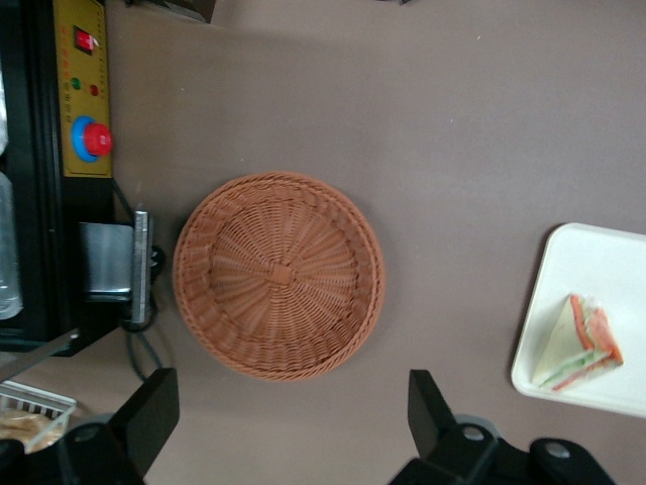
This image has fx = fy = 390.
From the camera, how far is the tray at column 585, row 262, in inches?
22.1 in.
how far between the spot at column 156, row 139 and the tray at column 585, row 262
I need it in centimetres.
64.6 cm.
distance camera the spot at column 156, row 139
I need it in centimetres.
56.7 cm.
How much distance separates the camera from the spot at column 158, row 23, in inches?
21.3 in.
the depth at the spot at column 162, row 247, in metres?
0.592 m.
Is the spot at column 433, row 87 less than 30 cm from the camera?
Nope.
